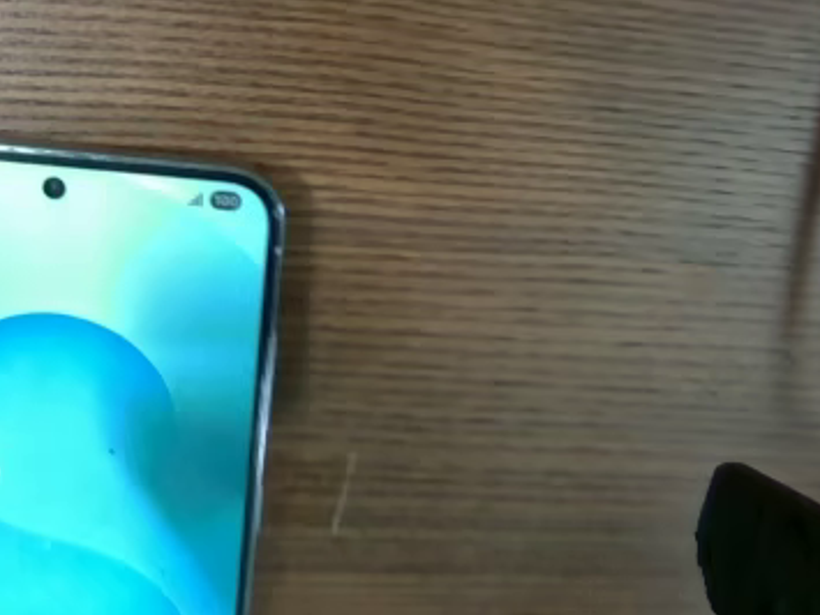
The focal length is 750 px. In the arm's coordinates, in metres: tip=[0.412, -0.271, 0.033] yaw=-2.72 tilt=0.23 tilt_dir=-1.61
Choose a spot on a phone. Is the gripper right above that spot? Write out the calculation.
Phone: at (56, 278)
Going straight down, the gripper lands at: (318, 365)
Error right in the picture ~ -0.042 m
Error up in the picture ~ 0.020 m
Picture right, in the arm's axes = (cos(yaw), sin(yaw)) = (cos(-2.72), sin(-2.72)) = (-0.912, -0.409)
Picture up, in the arm's axes = (-sin(yaw), cos(yaw)) = (0.409, -0.912)
Move = error right * picture right + error up * picture up = -0.042 * (-0.912, -0.409) + 0.020 * (0.409, -0.912) = (0.046, -0.001) m
Target = tip + move = (0.412, -0.271) + (0.046, -0.001) = (0.458, -0.272) m
Distance to move = sqrt(0.046**2 + (-0.001)**2) = 0.046 m
Lined up (within 0.02 m)? 0.046 >= 0.02, so no
